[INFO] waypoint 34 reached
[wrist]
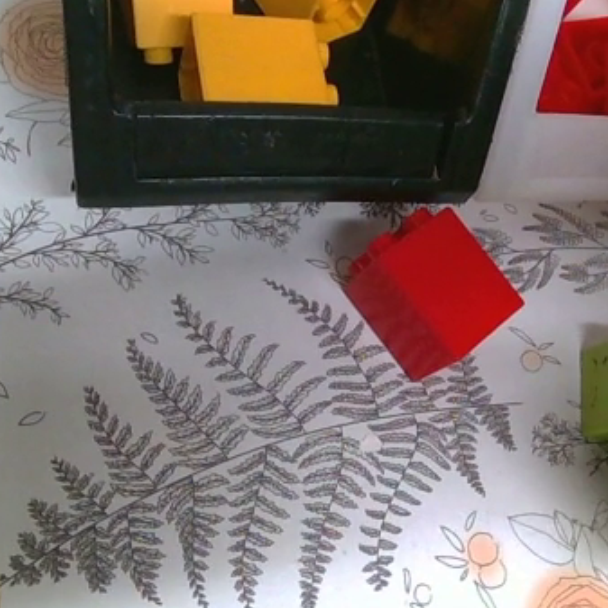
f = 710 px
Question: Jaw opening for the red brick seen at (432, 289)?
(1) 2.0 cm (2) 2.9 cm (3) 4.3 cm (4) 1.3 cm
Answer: (3)

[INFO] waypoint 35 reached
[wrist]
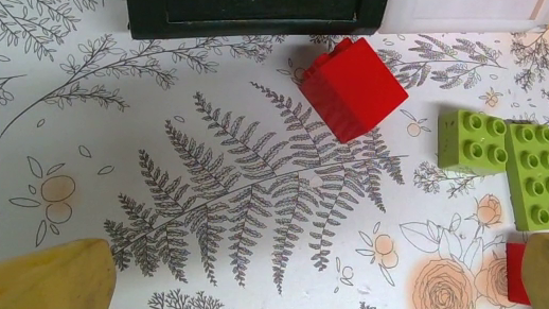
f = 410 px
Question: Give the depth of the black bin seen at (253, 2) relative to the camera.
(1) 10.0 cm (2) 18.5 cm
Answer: (2)

